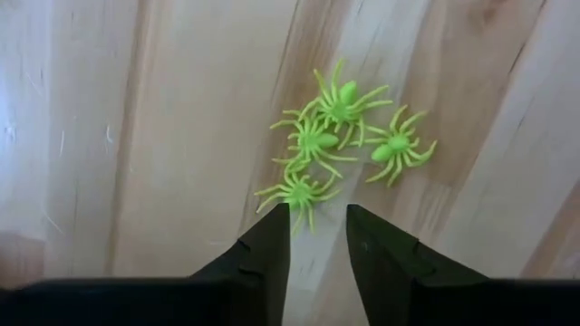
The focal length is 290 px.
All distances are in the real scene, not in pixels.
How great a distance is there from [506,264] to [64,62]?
0.206 metres

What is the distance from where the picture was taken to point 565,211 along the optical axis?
0.408 feet

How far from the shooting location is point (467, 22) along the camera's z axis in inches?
4.10

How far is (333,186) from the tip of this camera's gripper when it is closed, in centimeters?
1.9

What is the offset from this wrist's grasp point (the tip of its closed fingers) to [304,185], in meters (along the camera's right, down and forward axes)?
(-0.005, -0.011, 0.014)

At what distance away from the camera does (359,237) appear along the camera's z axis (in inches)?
3.50

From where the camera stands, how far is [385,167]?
0.396ft

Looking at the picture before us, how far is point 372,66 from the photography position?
11.0 centimetres

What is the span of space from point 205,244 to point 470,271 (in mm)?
107

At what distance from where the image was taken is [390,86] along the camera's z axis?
0.111m

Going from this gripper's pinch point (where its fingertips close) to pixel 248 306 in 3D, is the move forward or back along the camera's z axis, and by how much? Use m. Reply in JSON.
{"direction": "back", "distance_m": 0.065}

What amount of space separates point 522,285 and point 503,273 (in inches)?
4.96

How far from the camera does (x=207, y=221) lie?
130 millimetres

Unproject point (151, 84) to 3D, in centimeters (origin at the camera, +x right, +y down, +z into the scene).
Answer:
(-5.5, -3.2, 11.4)

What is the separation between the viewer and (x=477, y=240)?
13.0 cm

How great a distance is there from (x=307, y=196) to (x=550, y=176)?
0.101 meters

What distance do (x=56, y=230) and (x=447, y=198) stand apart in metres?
0.176

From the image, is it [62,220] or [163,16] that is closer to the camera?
[163,16]

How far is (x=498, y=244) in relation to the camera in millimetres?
130

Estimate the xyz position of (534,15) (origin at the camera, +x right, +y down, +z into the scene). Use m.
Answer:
(0.086, -0.053, 0.103)

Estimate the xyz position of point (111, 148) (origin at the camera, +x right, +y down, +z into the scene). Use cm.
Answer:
(-7.6, -0.7, 12.2)

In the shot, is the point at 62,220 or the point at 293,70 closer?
the point at 293,70

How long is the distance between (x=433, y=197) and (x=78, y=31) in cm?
15.5

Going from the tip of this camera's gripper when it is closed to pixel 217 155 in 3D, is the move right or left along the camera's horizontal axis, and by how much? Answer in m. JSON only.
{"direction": "left", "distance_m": 0.041}

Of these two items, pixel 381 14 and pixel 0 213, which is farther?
pixel 0 213
